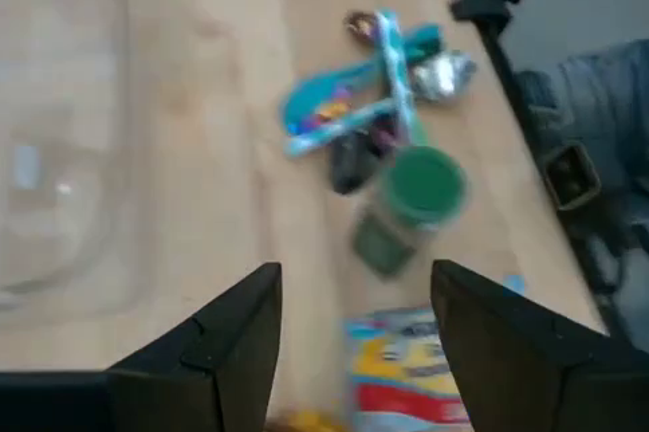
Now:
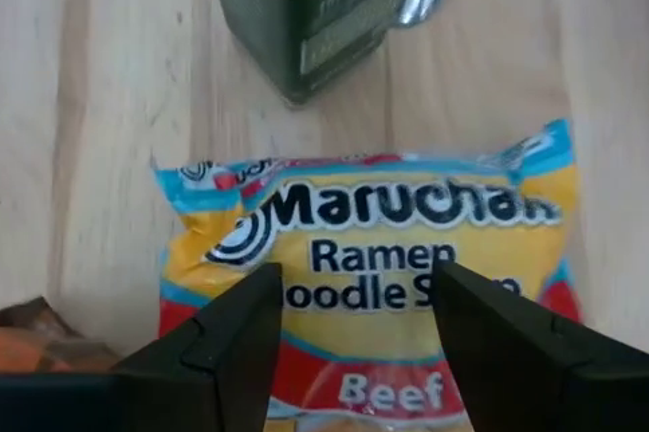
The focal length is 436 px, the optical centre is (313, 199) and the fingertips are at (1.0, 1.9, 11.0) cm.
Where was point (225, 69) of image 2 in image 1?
[347, 268]
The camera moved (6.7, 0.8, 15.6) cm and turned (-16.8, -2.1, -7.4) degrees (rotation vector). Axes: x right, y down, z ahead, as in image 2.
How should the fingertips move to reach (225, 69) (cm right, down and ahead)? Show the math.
Same point in image 1: (347, 268)
Lens distortion: small
With the camera's turn undone = (347, 268) rotated by (16.8, 2.1, 7.4) degrees = (362, 144)
Disparity in x = 362 - 225 = 137 px
Pixels from centre = 362 - 313 = 49 px
Depth = (focal length * move right - pixels from centre * move ahead) / disparity = (436 * 6.7 - 49 * 15.6) / 137 = (2921.2 - 764.4) / 137 = 2156.8 / 137 = 15.7 cm
Right of the camera = (x - centre x) * depth / focal length = (225 - 313) * 15.7 / 436 = -3.2 cm
Down from the camera = (y - centre y) * depth / focal length = (69 - 199) * 15.7 / 436 = -4.7 cm
Offset = (right, down, depth) - fingertips = (-3.2, -4.7, 15.7) - (1.0, 1.9, 11.0) = (-4.2, -6.6, 4.7) cm
Between the fingers? no
